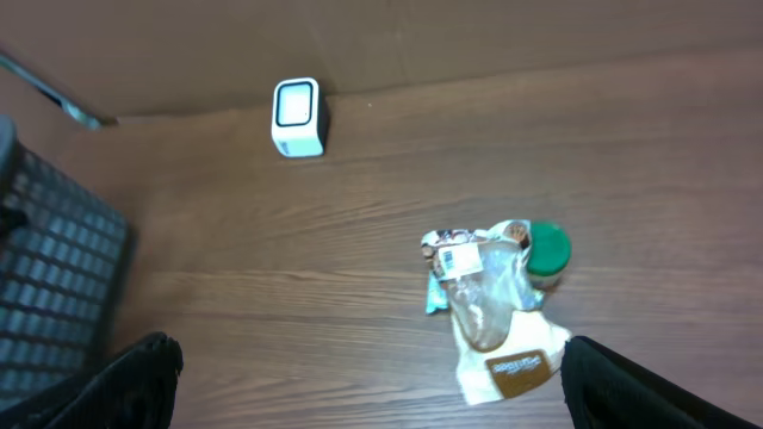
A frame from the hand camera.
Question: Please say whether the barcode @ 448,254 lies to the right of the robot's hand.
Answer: Yes.

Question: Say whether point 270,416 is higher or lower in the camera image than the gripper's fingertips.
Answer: Lower.

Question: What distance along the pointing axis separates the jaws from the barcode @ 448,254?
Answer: 34.9 cm.

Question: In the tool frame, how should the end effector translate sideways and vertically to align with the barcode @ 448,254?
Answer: Right by 8.6 cm and down by 17.8 cm.

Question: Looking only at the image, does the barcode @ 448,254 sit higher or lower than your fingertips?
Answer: Higher.

